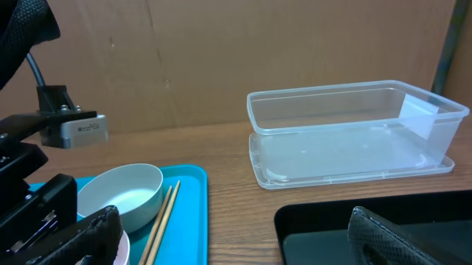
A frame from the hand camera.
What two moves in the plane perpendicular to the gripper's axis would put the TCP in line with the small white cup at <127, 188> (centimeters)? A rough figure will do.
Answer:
Left: 18 cm, down: 18 cm
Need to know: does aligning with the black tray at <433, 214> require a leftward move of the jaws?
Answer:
No
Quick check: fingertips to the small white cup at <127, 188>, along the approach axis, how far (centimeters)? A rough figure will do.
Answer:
25 cm
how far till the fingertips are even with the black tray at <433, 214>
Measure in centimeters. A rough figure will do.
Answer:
16 cm
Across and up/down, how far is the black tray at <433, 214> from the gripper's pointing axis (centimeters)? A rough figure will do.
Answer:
Right: 25 cm, down: 15 cm
